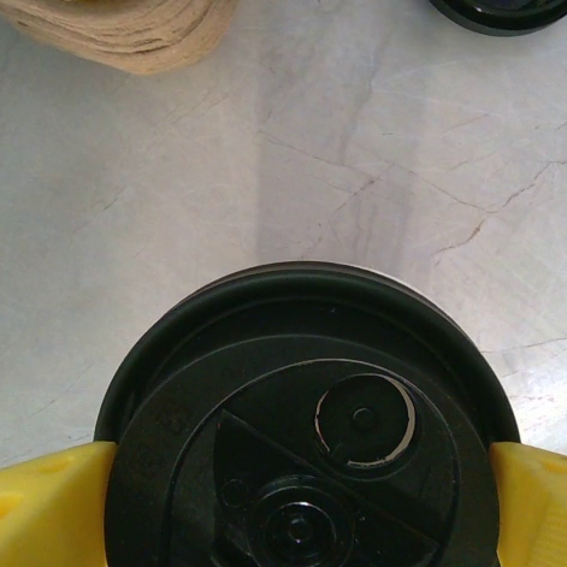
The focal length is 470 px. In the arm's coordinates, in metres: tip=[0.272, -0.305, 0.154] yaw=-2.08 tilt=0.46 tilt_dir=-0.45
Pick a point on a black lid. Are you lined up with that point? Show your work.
Black lid: pixel (305, 420)
Going straight down, the gripper lands at: (304, 469)
Error right in the image: about 0.000 m
Error up in the image: about 0.012 m
Image right, in the arm's axes = (cos(yaw), sin(yaw)) = (cos(-2.08), sin(-2.08)) = (-0.487, -0.873)
Image up, in the arm's axes = (-sin(yaw), cos(yaw)) = (0.873, -0.487)
Move = error right * image right + error up * image up = 0.000 * (-0.487, -0.873) + 0.012 * (0.873, -0.487) = (0.010, -0.006) m
Target = tip + move = (0.272, -0.305) + (0.010, -0.006) = (0.282, -0.311) m
Length of the move = sqrt(0.010^2 + (-0.006)^2) = 0.012 m
Lined up (within 0.02 m)? 0.012 < 0.02, so yes
